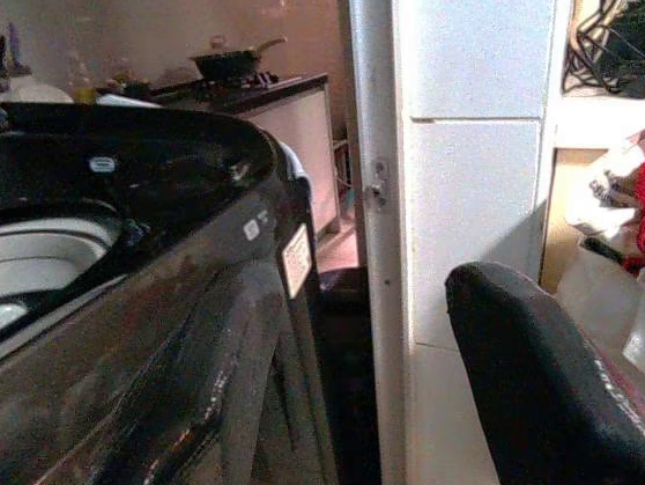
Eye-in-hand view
How far back from the lens is the surface at (486, 103)?
45.0 centimetres

What's the range from the camera to the surface at (274, 321)?
9.3 centimetres

does the surface at (399, 16) sit further than 100 centimetres away from the lens
No

Which object, the surface at (592, 398) or the surface at (116, 362), has more distance to the camera?
The surface at (116, 362)

depth from camera for the surface at (93, 252)
54.9 centimetres

depth of the surface at (222, 394)
6.4 centimetres

Estimate, in the real 3D scene, the distance from the surface at (274, 321) to the surface at (93, 252).
52.4 centimetres

